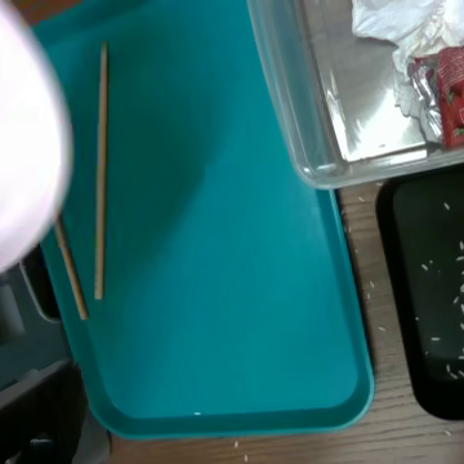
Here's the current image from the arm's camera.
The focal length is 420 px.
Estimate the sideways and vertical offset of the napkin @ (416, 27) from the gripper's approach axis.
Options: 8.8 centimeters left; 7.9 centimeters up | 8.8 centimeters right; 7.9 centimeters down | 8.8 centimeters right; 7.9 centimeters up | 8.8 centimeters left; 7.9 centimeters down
8.8 centimeters right; 7.9 centimeters up
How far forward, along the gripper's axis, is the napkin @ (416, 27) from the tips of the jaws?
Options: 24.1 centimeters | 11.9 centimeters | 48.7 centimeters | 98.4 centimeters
24.1 centimeters
